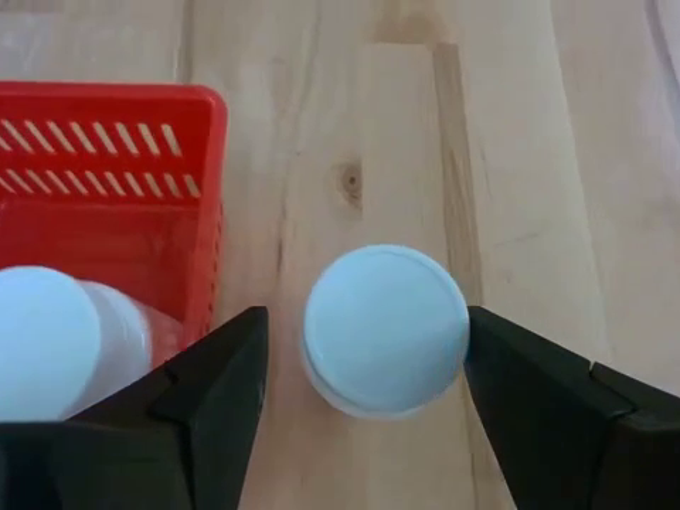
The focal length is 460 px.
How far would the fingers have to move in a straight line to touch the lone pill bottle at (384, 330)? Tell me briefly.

The distance from the fingertips to the lone pill bottle at (384, 330) is 1.2 cm.

